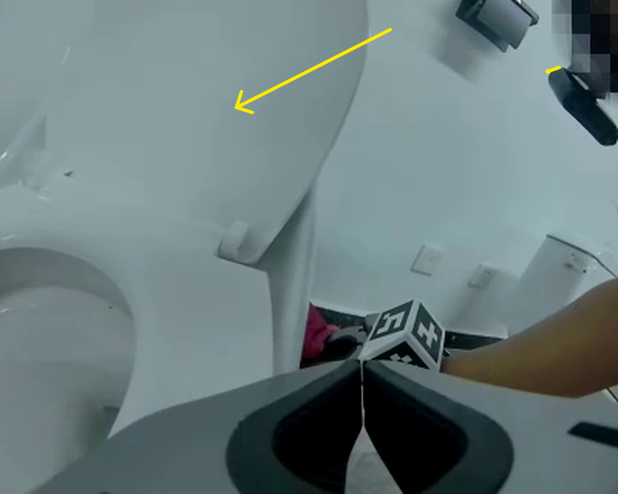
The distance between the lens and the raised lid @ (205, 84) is 209 mm.
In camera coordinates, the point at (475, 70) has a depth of 408 mm.
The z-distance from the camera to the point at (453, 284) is 694 mm.
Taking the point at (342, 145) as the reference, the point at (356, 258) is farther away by 132 mm.
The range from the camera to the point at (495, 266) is 655 mm.
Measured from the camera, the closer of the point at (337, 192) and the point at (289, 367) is the point at (289, 367).
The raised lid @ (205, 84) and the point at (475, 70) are 627 mm apart.
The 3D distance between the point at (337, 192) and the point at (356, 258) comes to 204 mm.
